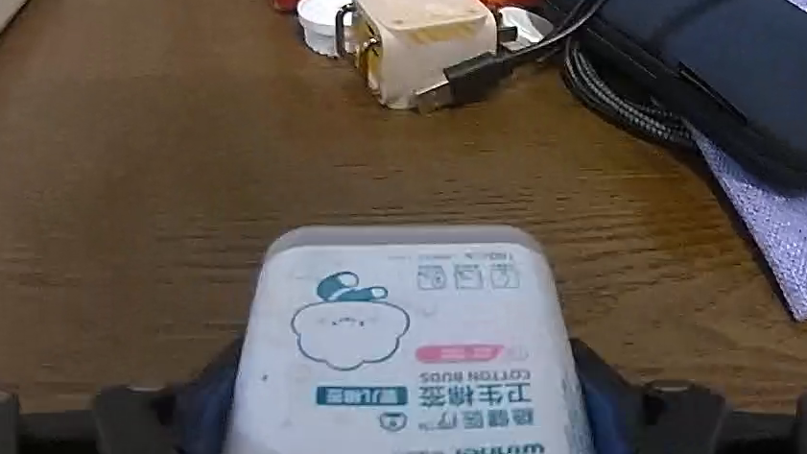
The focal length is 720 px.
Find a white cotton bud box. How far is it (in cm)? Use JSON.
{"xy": [410, 351], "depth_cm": 11.5}
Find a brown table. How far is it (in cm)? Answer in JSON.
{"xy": [83, 207], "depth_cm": 21.3}
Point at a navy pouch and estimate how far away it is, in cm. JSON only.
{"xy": [717, 54], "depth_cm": 21.8}
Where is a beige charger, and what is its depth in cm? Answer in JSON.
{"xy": [419, 44], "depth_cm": 24.0}
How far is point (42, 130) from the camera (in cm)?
24.7
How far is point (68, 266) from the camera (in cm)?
19.3
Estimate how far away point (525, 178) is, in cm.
22.6
